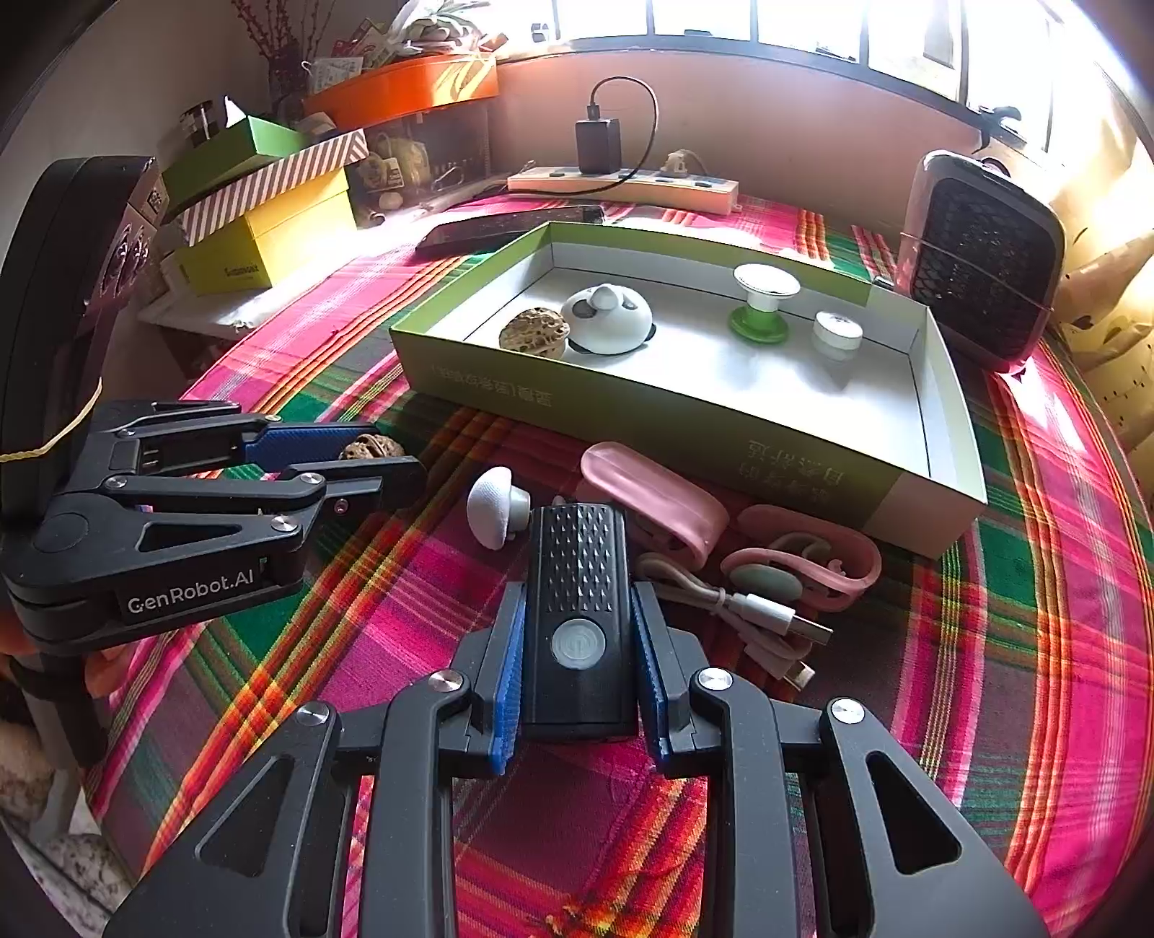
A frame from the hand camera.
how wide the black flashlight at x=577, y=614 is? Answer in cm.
2.5 centimeters

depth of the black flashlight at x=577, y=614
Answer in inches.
4.1 inches

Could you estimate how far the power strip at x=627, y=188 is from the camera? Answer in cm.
38.0 centimeters

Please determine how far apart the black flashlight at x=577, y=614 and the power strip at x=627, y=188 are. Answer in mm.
437 millimeters

